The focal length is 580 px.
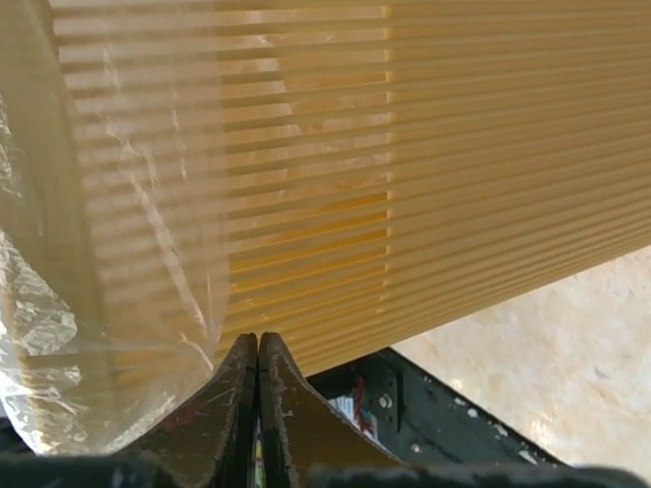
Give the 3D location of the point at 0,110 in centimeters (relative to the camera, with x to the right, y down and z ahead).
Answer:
(-6.5, -2.7, 11.0)

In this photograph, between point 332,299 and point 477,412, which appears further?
point 477,412

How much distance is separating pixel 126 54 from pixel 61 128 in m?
0.02

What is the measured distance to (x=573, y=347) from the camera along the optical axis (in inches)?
14.95

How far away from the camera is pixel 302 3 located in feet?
0.47

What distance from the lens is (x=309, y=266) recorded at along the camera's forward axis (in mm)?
161

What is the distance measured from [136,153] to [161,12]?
3.1 cm

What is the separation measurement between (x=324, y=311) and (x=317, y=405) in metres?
0.07

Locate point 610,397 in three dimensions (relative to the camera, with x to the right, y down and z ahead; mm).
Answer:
(171, 93, 362)

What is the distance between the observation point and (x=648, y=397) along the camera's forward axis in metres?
0.34

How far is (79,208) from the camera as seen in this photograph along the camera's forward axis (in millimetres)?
122

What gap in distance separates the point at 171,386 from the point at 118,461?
0.12m

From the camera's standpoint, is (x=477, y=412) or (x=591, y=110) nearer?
(x=591, y=110)

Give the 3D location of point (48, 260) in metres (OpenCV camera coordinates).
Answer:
(-0.060, 0.004, 0.122)

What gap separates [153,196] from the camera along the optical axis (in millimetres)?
131

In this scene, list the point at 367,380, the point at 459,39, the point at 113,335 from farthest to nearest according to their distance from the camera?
the point at 367,380 > the point at 459,39 > the point at 113,335

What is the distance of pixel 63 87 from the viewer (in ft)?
0.38

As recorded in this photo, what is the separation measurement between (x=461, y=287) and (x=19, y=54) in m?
0.15

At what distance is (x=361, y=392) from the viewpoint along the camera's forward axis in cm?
63.9

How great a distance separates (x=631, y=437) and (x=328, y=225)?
0.945ft

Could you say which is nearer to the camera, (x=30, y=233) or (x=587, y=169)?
(x=30, y=233)

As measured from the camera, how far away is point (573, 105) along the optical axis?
0.646 ft

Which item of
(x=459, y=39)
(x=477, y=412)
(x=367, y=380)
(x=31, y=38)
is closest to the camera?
(x=31, y=38)
